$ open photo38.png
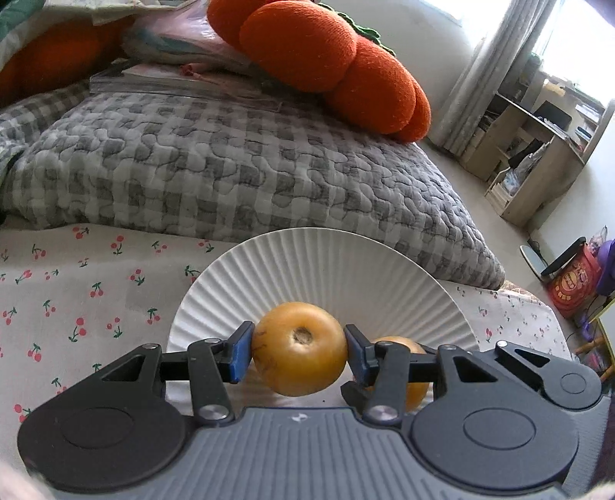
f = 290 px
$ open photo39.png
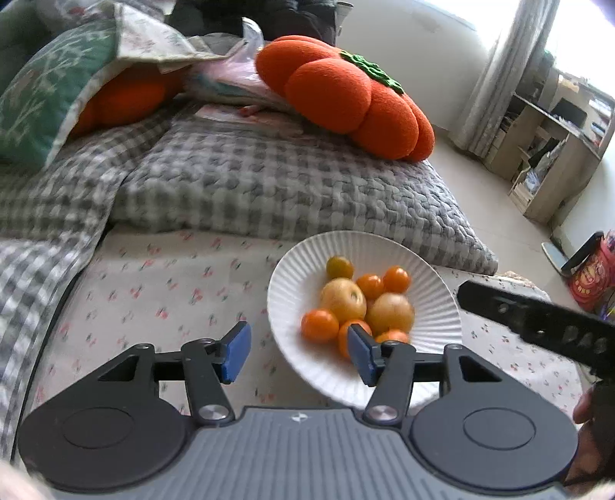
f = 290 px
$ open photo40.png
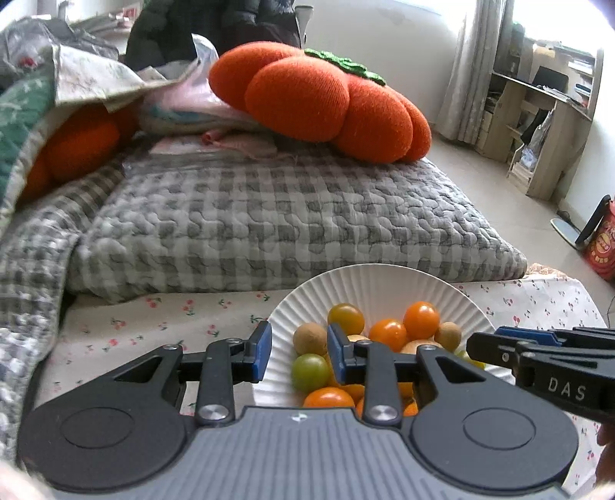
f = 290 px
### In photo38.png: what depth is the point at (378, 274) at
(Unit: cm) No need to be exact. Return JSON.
{"result_cm": 22}

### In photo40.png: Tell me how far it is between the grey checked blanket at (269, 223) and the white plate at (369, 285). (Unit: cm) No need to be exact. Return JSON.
{"result_cm": 11}

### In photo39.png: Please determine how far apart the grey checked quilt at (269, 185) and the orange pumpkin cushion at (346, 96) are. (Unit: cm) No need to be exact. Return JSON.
{"result_cm": 18}

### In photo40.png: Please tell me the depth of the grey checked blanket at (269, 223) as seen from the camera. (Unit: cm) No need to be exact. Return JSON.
{"result_cm": 28}

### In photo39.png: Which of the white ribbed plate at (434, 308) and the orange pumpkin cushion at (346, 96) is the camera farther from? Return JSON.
{"result": "orange pumpkin cushion"}

